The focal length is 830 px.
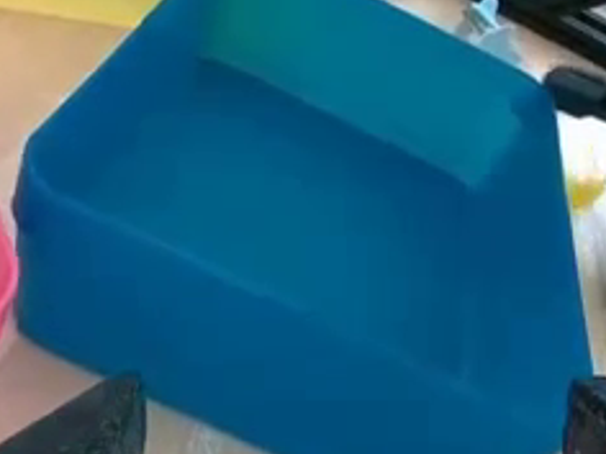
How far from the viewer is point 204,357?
0.249m

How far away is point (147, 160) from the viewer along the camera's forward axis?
36.5 centimetres

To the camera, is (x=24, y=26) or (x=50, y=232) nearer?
(x=50, y=232)

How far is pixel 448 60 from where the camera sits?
0.441 m

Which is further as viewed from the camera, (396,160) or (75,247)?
(396,160)

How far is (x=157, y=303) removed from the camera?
23.8 cm

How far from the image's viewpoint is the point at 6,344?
0.867ft

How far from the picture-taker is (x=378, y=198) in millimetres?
421

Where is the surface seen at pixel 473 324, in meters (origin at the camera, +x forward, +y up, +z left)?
(0.368, -0.043, -0.074)

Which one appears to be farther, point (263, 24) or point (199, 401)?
point (263, 24)

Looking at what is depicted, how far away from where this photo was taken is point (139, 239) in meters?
0.223

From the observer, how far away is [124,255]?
22.9cm

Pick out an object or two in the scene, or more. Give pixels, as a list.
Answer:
- blue tray (291, 273)

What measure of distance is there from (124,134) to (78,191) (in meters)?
0.047

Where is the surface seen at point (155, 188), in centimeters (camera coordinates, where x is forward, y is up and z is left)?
(35.4, 1.6, 6.4)

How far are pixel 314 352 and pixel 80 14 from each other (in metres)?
0.266

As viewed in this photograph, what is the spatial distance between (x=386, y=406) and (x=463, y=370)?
111 mm

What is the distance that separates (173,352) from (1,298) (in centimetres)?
7.2
